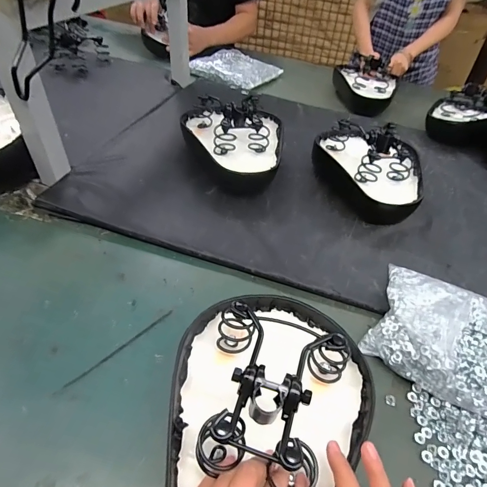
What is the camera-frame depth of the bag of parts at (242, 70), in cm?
117.0
